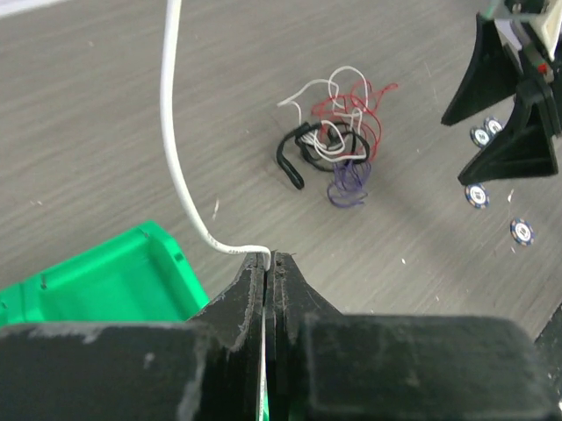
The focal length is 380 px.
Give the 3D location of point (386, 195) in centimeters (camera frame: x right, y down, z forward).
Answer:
(14.1, -2.0, 50.8)

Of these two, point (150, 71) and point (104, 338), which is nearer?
point (104, 338)

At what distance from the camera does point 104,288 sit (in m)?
0.36

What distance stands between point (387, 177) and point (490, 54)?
19.5cm

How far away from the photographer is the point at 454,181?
553 millimetres

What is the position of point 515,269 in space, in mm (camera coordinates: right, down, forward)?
(327, 83, 528)

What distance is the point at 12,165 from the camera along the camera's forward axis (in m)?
0.38

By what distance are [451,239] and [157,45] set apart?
465 millimetres

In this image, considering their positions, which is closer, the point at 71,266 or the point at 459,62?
the point at 71,266

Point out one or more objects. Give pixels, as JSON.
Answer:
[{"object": "separate white cable", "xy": [175, 158]}]

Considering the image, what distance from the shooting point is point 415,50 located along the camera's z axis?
2.078 feet

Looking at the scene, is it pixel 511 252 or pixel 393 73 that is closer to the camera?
pixel 511 252

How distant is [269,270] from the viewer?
0.385 feet

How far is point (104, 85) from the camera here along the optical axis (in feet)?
1.45

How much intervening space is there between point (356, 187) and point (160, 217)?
24.8 centimetres

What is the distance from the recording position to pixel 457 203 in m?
0.54

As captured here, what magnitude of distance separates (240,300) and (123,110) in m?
0.41

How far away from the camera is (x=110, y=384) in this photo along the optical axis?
3.0cm
